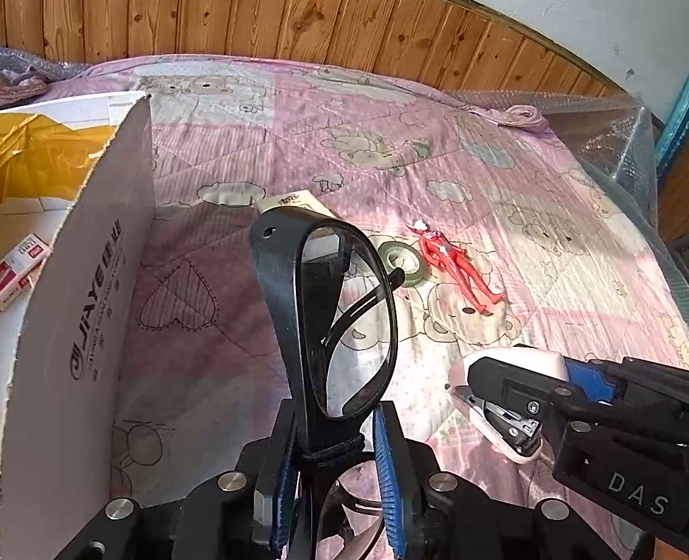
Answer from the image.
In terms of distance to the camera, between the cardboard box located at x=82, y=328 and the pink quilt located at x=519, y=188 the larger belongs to the pink quilt.
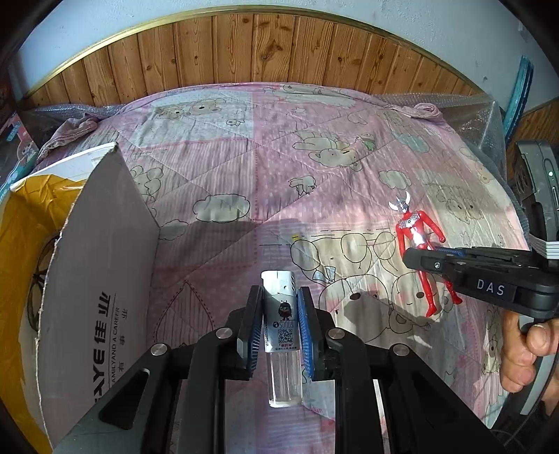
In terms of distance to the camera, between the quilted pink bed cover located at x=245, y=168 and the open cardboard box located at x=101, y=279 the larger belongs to the quilted pink bed cover.
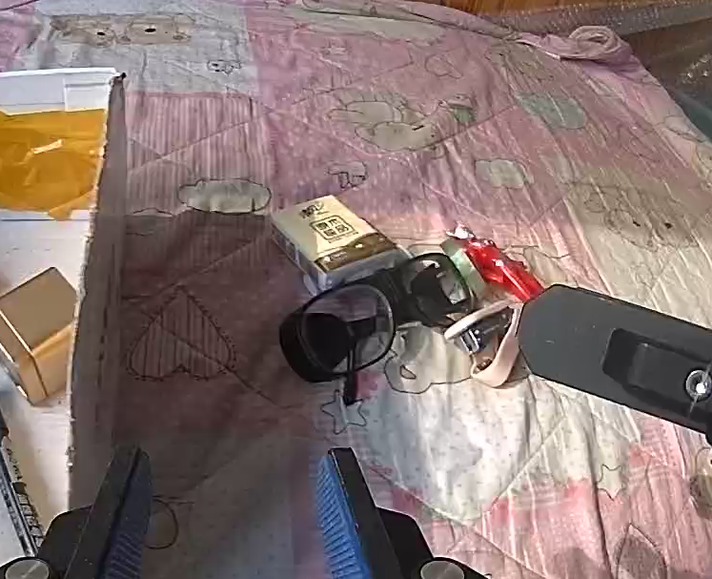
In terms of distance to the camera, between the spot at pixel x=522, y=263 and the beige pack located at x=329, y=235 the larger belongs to the spot at pixel x=522, y=263.
